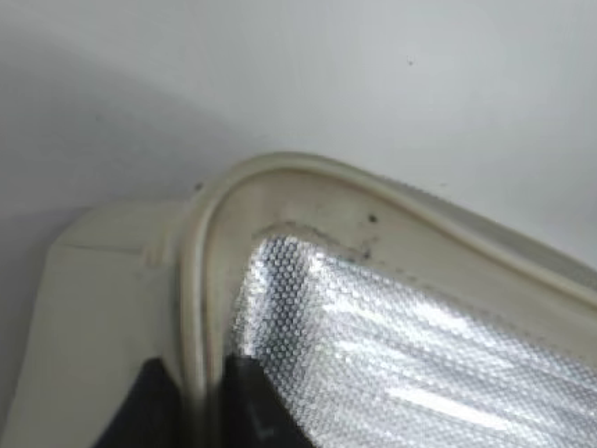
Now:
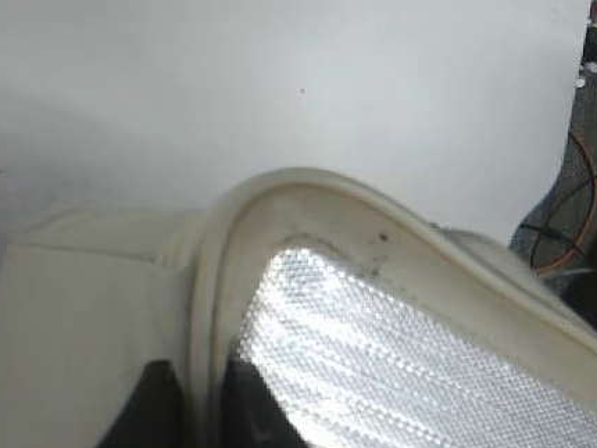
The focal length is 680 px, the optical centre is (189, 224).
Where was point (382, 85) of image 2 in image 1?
[505, 72]
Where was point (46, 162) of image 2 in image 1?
[151, 123]
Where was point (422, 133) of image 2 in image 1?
[542, 128]
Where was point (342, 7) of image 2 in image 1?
out of view
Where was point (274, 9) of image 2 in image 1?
out of view
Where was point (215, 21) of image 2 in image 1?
out of view
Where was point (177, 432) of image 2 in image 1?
on the gripper
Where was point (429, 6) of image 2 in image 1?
out of view
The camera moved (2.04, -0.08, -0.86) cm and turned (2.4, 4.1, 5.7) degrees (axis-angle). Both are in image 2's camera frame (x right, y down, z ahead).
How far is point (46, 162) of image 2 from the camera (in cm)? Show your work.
In image 1: (151, 123)
Lens distortion: small
Corrected for the turn = (151, 123) rotated by (-2.4, -4.1, -5.7) degrees = (94, 158)
Shift in x = 94 − 46 = 48 px
Pixels from centre = 94 − 189 = -95 px
Depth = (focal length × move right − pixels from centre × move ahead) ÷ shift = (680 × 2.04 − (-95) × (-0.86)) ÷ 48 = (1387.2 − 81.7) ÷ 48 = 1305.5 ÷ 48 = 27.2 cm
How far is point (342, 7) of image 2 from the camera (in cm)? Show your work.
In image 1: out of view, so can't triangulate
Estimated depth ≈ 33.1 cm
